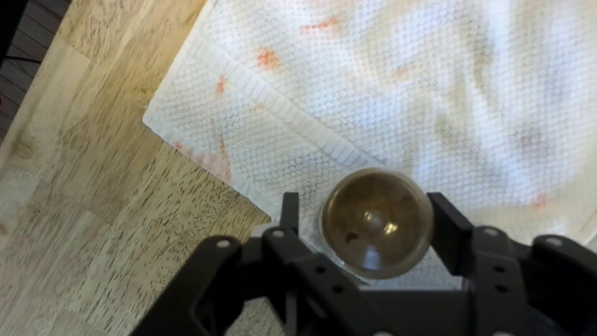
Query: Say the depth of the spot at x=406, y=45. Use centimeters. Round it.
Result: ~22 centimeters
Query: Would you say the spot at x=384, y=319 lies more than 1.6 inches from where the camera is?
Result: yes
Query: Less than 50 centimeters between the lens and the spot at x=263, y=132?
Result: yes
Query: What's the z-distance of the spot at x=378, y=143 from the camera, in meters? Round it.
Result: ~0.24 meters
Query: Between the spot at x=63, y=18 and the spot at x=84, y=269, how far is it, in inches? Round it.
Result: ~7 inches
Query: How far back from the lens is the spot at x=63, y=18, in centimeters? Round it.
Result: ~25 centimeters
